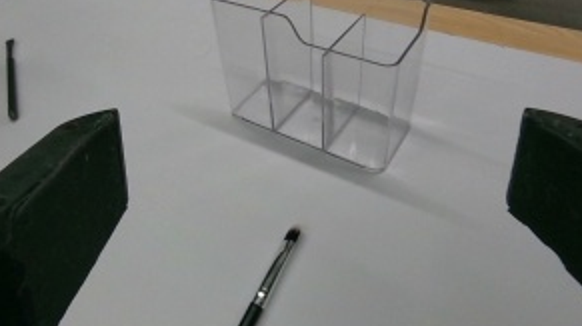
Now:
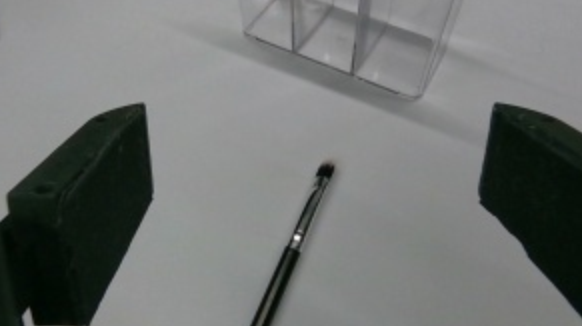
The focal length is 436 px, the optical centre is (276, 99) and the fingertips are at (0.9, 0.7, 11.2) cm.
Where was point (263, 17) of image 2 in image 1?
[249, 99]
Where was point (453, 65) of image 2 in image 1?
[415, 142]
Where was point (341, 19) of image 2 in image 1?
[317, 101]
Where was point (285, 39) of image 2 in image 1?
[266, 119]
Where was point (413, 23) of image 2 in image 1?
[380, 105]
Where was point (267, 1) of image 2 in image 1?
[254, 86]
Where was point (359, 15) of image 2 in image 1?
[323, 98]
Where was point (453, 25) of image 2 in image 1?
[409, 106]
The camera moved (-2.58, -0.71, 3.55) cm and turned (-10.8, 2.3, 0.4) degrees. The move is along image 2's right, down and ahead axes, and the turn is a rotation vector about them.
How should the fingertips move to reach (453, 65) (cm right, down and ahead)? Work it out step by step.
Match in image 1: (415, 142)
Lens distortion: small
Without the rotation = (415, 142) rotated by (10.8, -2.3, -0.4) degrees = (396, 59)
Disparity in x = 396 - 453 = -57 px
Pixels from centre = 396 - 276 = 120 px
Depth = (focal length × move right - pixels from centre × move ahead) / disparity = (436 × (-2.58) - 120 × 3.55) / (-57) = (-1124.88 - 426) / (-57) = -1550.88 / (-57) = 27.2 cm
Right of the camera = (x - centre x) × depth / focal length = (453 - 276) × 27.2 / 436 = 11.0 cm
Down from the camera = (y - centre y) × depth / focal length = (65 - 99) × 27.2 / 436 = -2.1 cm
From the fingertips = (right, down, depth) - fingertips = (11.0, -2.1, 27.2) - (0.9, 0.7, 11.2) = (10.1, -2.8, 16.0) cm
Between the fingers? no
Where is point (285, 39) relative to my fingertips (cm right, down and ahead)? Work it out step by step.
Match in image 1: (266, 119)
Lens distortion: small
Without the rotation = (266, 119) rotated by (10.8, -2.3, -0.4) degrees = (248, 36)
Disparity in x = 248 - 285 = -37 px
Pixels from centre = 248 - 276 = -28 px
Depth = (focal length × move right - pixels from centre × move ahead) / disparity = (436 × (-2.58) - (-28) × 3.55) / (-37) = (-1124.88 - (-99.4)) / (-37) = -1025.48 / (-37) = 27.7 cm
Right of the camera = (x - centre x) × depth / focal length = (285 - 276) × 27.7 / 436 = 0.6 cm
Down from the camera = (y - centre y) × depth / focal length = (39 - 99) × 27.7 / 436 = -3.8 cm
From the fingertips = (right, down, depth) - fingertips = (0.6, -3.8, 27.7) - (0.9, 0.7, 11.2) = (-0.3, -4.5, 16.5) cm
Between the fingers? no
